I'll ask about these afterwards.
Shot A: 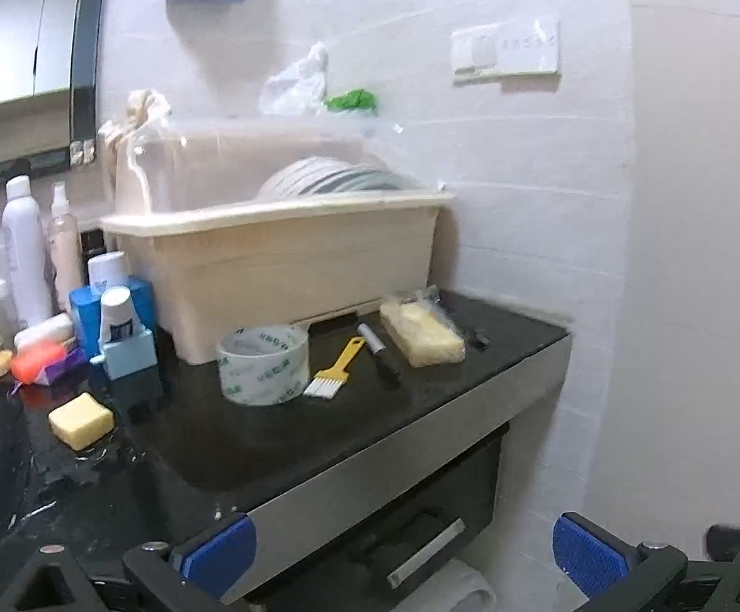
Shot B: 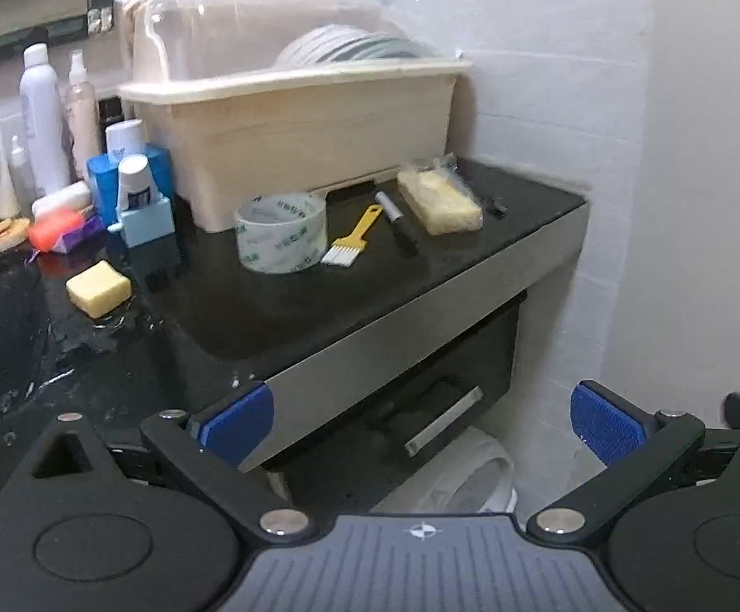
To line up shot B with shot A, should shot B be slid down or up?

Down

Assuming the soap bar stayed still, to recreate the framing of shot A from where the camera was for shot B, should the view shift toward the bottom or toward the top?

Toward the top

